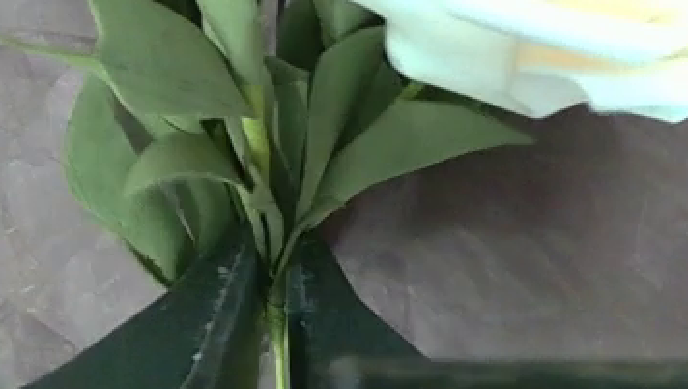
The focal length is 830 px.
Input: quick q: the spot at pixel (348, 144) under 9 centimetres from the cam? (Y/N)
Output: N
Input: Estimate the camera's range to the spot at pixel (122, 339).
Output: 9.2 centimetres
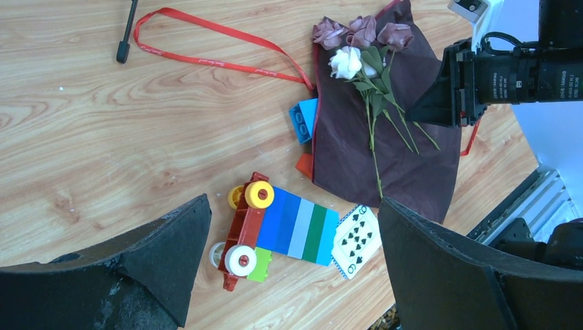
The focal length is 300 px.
Input: quick q: the spot at pixel (391, 73) under 20 centimetres from the cam? (Y/N)
Output: N
Input: Estimate the camera's range to the spot at pixel (570, 223).
Output: 44.0 centimetres
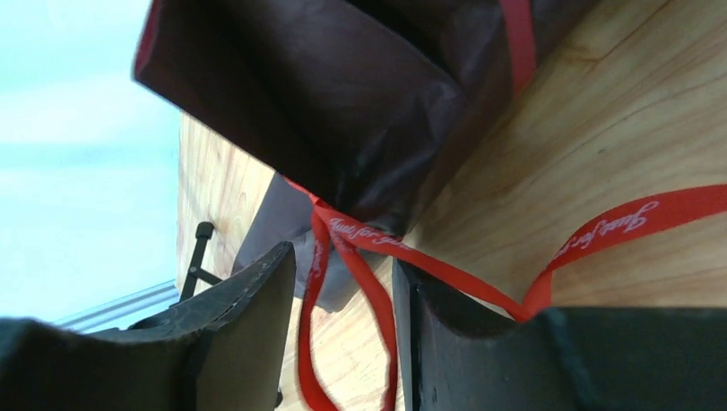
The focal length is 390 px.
Input: quick q: the spot at pixel (56, 89) under 16 centimetres from the cam? (Y/N)
Output: N
Input: Estimate the camera's range to the spot at pixel (276, 224).
Output: 16.0 centimetres
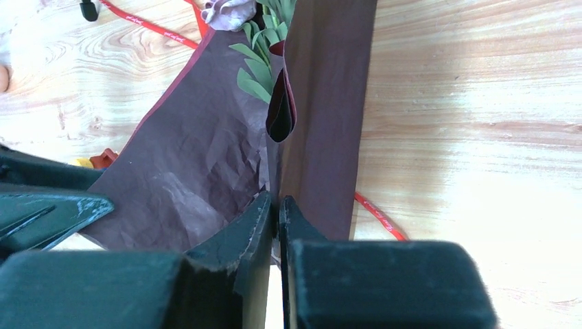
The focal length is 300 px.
Input: quick q: the spot at pixel (562, 126) under 10 centimetres from the cam? (Y/N)
Output: N
Input: Estimate the camera's range to the spot at pixel (568, 285).
Output: 17.7 centimetres
